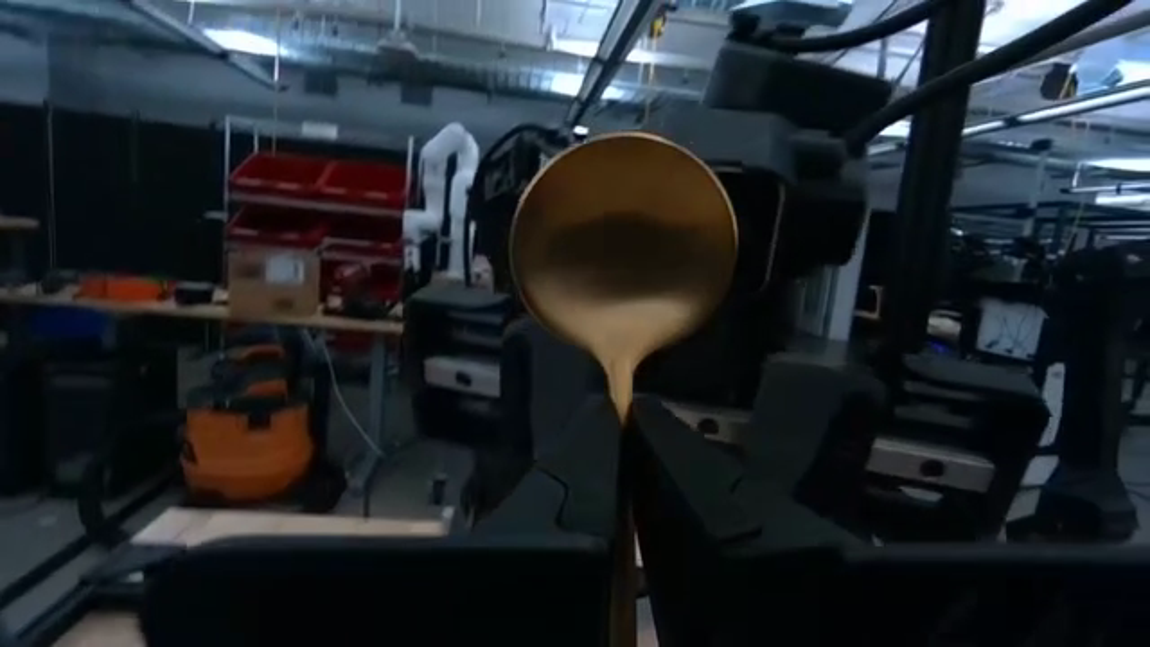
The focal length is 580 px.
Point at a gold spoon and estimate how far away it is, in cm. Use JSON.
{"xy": [626, 234], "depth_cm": 11.4}
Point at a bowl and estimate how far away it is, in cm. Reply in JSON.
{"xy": [622, 390], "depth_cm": 10.4}
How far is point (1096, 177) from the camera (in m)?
4.362
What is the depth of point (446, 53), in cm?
433.7
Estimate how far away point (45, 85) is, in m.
4.194
